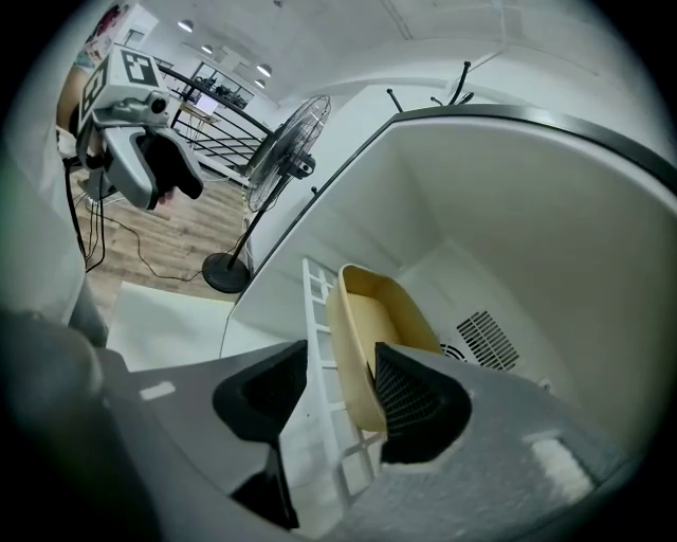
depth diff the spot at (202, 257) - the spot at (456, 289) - 903 mm
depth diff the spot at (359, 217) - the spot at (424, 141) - 91 mm
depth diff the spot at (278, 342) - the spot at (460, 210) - 180 mm
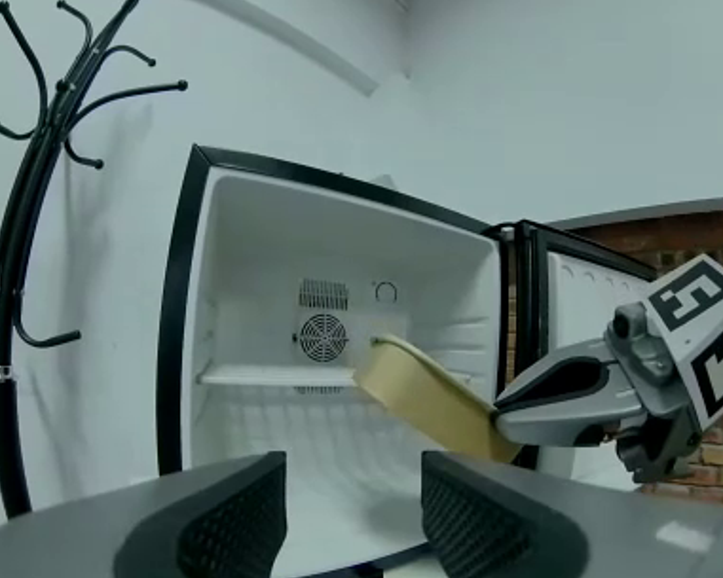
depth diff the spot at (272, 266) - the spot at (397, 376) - 256 mm
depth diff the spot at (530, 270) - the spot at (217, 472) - 277 mm
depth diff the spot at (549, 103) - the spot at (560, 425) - 631 mm
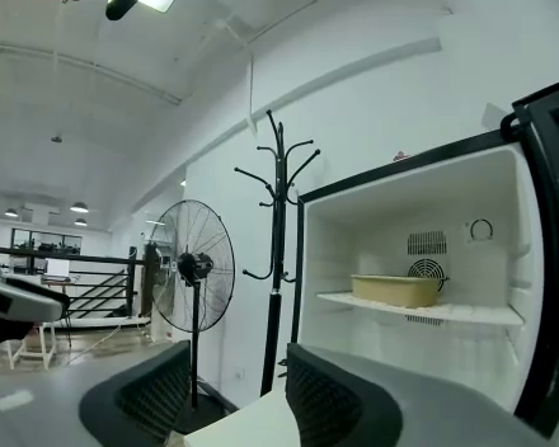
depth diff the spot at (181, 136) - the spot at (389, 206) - 1668 mm
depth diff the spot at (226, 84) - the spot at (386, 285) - 1334 mm
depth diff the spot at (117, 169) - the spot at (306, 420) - 3351 mm
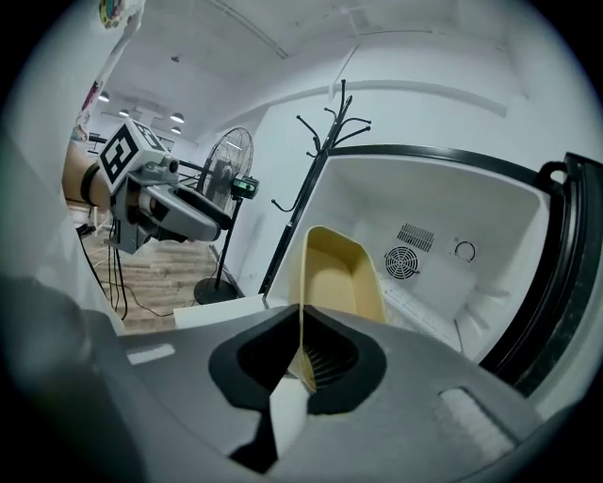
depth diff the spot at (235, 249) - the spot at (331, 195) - 1110 mm
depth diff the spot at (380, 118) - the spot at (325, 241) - 477 mm
